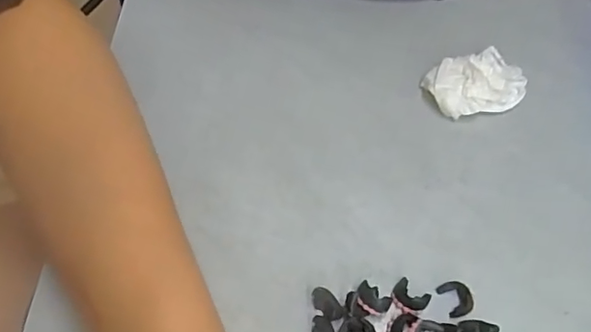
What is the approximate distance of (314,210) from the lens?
0.27 m

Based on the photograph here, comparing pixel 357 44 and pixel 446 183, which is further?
pixel 357 44

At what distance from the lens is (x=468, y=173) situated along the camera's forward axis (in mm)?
280

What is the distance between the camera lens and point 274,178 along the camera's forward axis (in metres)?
0.27

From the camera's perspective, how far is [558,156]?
29.0cm

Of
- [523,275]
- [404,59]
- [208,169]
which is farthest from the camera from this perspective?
[404,59]

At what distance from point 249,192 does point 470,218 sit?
108 millimetres

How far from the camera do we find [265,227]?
0.26m

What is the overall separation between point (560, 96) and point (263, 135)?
0.17 metres

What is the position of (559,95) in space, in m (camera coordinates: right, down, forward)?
(0.150, -0.040, 0.316)

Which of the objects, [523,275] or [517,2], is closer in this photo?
[523,275]

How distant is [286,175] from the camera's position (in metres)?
0.28

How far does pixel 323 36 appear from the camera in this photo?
342 mm

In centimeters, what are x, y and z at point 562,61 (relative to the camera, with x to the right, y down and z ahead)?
(15.8, -6.2, 33.1)

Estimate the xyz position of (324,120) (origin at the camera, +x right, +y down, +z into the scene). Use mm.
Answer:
(16, -24, 299)

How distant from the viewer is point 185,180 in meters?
0.27

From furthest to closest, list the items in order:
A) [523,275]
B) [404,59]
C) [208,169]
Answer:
[404,59]
[208,169]
[523,275]

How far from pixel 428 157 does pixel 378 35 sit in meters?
0.10

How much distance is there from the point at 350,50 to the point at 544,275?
0.546 ft

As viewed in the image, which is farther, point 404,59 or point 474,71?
point 404,59

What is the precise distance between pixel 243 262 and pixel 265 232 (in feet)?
0.06

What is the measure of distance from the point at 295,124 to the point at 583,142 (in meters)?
0.15

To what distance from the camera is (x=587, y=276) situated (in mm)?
250
